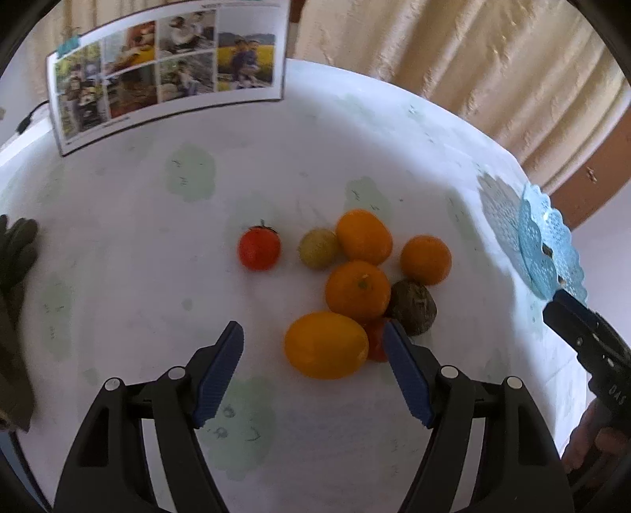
> Need to know how much deeper point (x=458, y=92) is than point (x=363, y=150). Answer in centimetres. Return JSON.
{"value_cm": 23.1}
> how far is point (x=427, y=313) from point (x=343, y=127) in real life
Answer in centimetres. Return JSON.
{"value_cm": 21.9}
> Find the distance between point (x=345, y=230) and the camera. Answer in centimetres. Return JSON.
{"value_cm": 15.4}
> How far apart, point to point, are point (x=458, y=92) and point (x=363, y=150) (centimetres)? Return JSON.
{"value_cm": 55.2}
